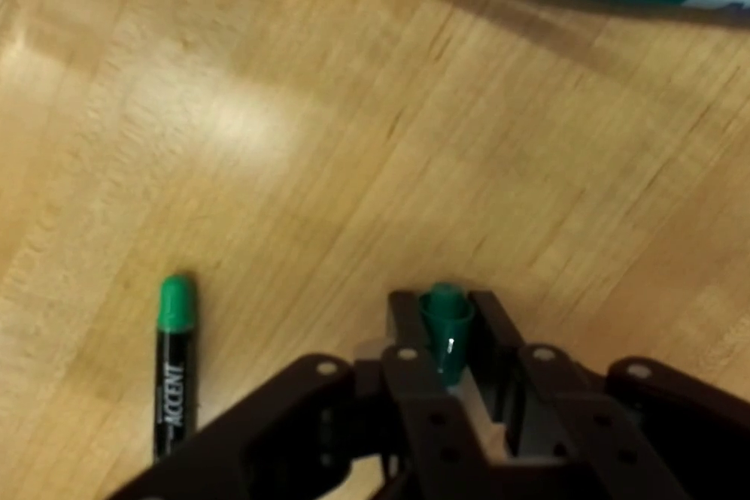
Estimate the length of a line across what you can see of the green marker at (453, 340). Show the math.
Physical size ~ 2.7 cm
Endpoints: (442, 282), (461, 375)
Size in pixels = sqrt((461 - 442)**2 + (375 - 282)**2) = 95 px
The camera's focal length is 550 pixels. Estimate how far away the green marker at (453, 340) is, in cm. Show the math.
Distance from the camera = focal length * physical size / size in pixels = 550 * 2.7 / 95 = 15.6 cm
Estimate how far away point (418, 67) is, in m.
0.151
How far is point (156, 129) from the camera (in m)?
0.152
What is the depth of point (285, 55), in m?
0.148
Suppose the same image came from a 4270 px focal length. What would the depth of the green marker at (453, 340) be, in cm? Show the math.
Distance from the camera = focal length * physical size / size in pixels = 4270 * 2.7 / 95 = 121.4 cm
